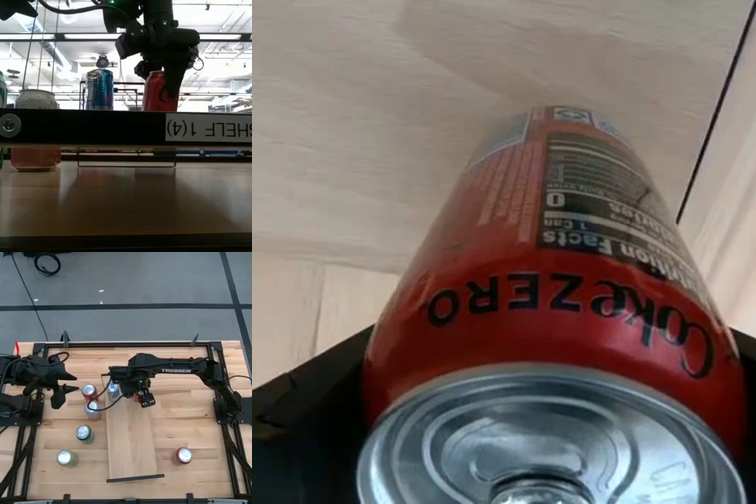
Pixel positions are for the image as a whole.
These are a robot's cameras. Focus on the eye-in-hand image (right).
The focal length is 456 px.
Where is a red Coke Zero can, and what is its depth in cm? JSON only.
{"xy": [549, 280], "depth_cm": 6.8}
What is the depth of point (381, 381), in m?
0.071
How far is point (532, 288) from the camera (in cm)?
6.7
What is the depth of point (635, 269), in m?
0.072
